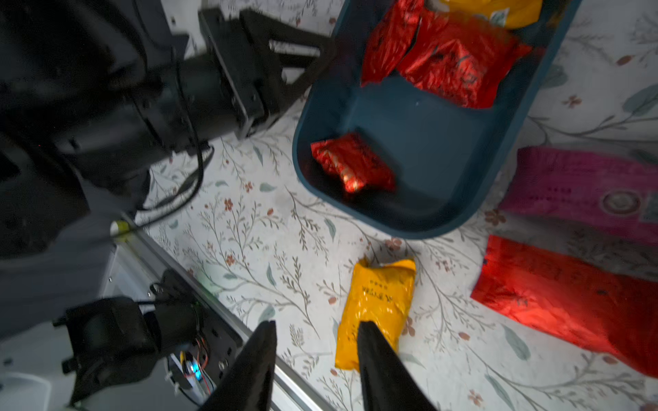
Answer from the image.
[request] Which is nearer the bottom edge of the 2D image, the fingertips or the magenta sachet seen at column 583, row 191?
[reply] the fingertips
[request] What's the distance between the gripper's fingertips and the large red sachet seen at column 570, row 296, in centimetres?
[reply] 18.2 cm
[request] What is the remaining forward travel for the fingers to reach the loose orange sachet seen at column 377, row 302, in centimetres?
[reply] 8.0 cm
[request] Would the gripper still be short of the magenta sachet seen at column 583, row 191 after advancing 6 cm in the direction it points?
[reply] yes
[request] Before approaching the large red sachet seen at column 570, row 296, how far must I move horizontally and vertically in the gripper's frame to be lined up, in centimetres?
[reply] right 17.0 cm, then down 3.6 cm
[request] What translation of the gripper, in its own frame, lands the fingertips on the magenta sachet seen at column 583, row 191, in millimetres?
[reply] right 171 mm, then up 26 mm, then forward 75 mm
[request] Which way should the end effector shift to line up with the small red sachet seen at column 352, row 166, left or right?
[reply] right
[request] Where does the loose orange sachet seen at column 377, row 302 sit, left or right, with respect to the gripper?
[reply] right
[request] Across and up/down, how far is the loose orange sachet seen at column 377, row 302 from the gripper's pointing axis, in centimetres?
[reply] right 4.9 cm, then down 7.4 cm
